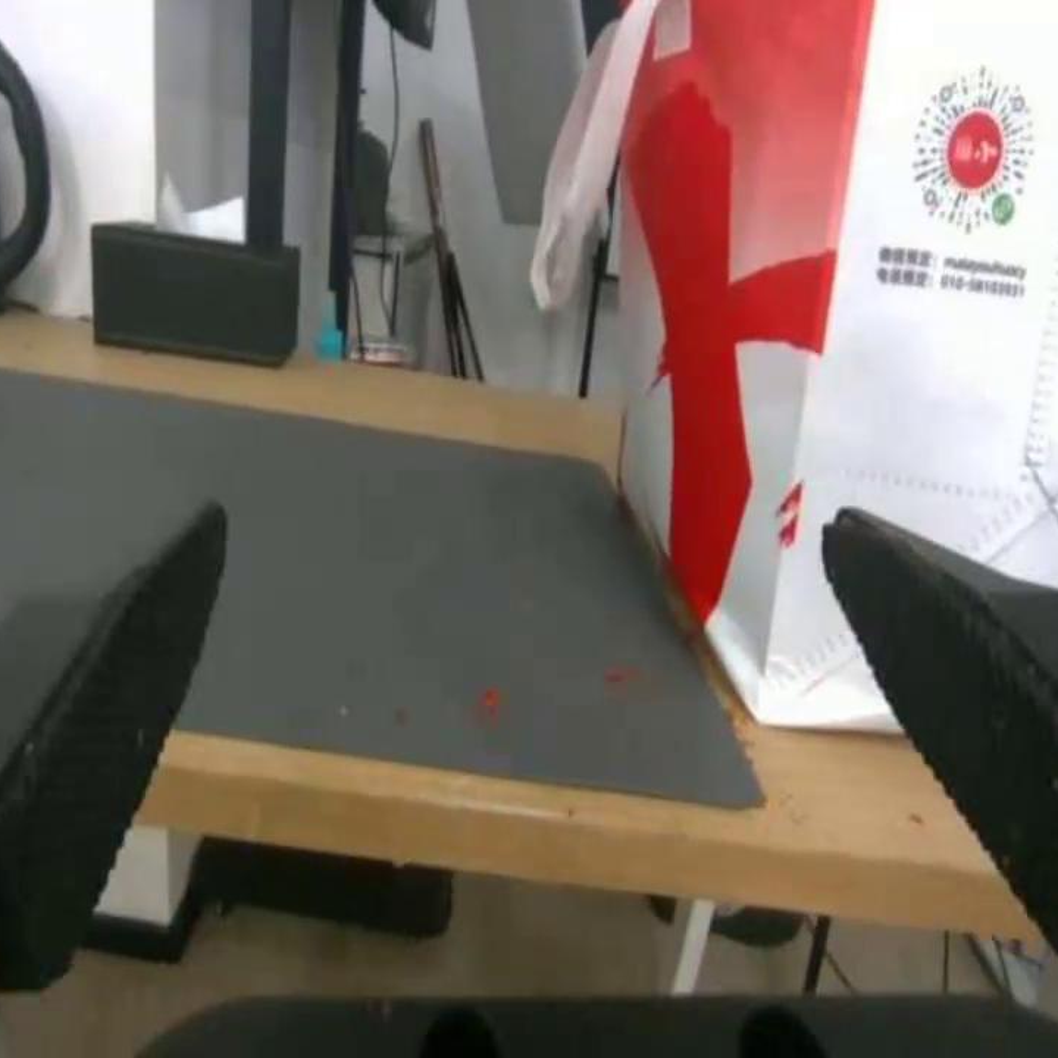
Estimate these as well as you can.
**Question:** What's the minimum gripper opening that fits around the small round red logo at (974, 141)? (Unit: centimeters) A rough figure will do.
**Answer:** Around 2 centimeters, I'd say.

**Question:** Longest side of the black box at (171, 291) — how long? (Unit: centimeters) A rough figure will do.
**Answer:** About 21 centimeters.

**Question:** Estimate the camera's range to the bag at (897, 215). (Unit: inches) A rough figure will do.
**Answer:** I'd estimate 11 inches.

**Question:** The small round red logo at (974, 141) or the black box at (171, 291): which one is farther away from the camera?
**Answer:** It would be the black box.

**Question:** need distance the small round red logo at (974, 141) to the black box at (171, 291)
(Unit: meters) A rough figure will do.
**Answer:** Roughly 0.72 meters.

